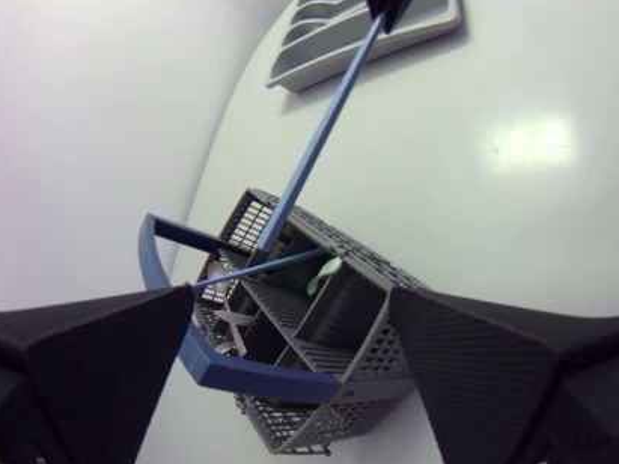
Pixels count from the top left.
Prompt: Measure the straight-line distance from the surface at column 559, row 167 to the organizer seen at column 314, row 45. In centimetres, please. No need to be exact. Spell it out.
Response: Forty-six centimetres.

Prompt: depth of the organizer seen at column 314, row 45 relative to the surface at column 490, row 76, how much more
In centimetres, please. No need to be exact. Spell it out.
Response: Twenty-three centimetres.

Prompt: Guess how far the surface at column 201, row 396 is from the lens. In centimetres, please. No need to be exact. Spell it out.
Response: Forty-nine centimetres.

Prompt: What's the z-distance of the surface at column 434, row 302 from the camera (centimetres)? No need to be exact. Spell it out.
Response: Eight centimetres.

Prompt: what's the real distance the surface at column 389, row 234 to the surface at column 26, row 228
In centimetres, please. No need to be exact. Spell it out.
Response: Sixty-six centimetres.

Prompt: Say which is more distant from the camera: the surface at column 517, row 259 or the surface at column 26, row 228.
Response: The surface at column 26, row 228.

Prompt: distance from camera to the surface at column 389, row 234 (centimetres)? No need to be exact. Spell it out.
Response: Thirty-five centimetres.

